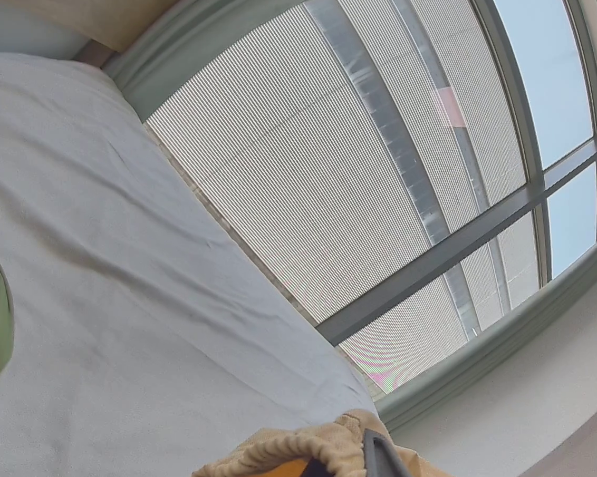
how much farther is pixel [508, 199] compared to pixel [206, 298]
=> Seen from the camera, pixel [508, 199] lies further off than pixel [206, 298] by about 0.77 meters.
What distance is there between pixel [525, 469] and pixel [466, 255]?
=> Pixel [525, 469] and pixel [466, 255] sit about 1.51 meters from each other.
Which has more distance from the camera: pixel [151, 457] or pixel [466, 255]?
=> Depth comparison of pixel [466, 255] and pixel [151, 457]: the farther is pixel [466, 255].
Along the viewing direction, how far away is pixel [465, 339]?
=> The depth at pixel [465, 339] is 1.63 meters.
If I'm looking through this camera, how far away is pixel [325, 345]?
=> Measured from the camera, pixel [325, 345] is 1.28 meters away.
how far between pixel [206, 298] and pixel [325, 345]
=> Straight-line distance, pixel [206, 298] to pixel [325, 345]: 0.81 meters.
